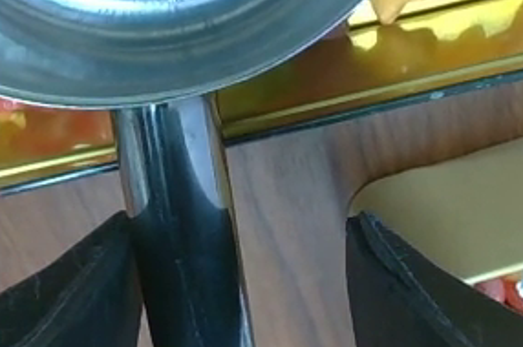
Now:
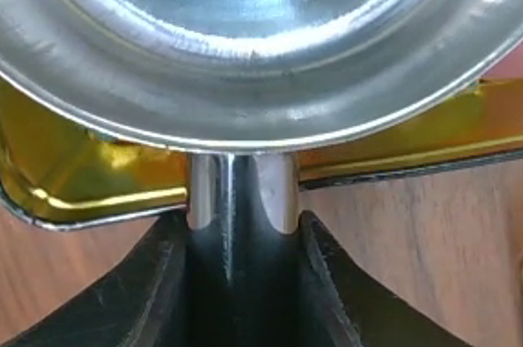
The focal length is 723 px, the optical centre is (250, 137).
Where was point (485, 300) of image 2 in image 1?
[321, 242]
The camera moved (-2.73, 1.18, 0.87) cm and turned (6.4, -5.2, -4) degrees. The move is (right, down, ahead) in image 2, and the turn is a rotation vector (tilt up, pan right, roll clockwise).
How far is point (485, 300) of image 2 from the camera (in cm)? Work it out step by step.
Match in image 1: (321, 242)
Lens distortion: small
With the camera's turn undone = (321, 242) rotated by (-6.4, 5.2, 4) degrees = (380, 335)
Shift in x = 380 - 485 = -105 px
Pixels from centre = 380 - 250 = 130 px
Depth = (focal length * move right - pixels from centre * move ahead) / shift = (723 * (-2.73) - 130 * 0.87) / (-105) = (-1973.79 - 113.1) / (-105) = -2086.89 / (-105) = 19.9 cm
